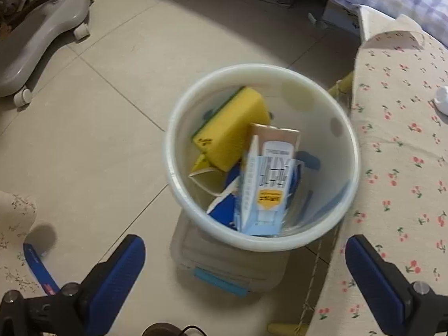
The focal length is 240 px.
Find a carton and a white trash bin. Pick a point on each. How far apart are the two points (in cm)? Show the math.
Carton: at (268, 182), depth ≈ 24.8 cm
White trash bin: at (337, 210), depth ≈ 20.0 cm
Difference in the image plane ≈ 6.1 cm
Depth difference = 24.8 - 20.0 = 4.8 cm
Total distance = √(difference in the image plane² + depth difference²) = √(6.1² + 4.8²) = 7.8 cm
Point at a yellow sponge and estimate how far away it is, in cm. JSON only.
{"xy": [233, 123], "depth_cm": 24.8}
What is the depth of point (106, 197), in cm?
47.5
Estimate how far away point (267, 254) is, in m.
0.35
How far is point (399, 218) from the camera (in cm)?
19.1
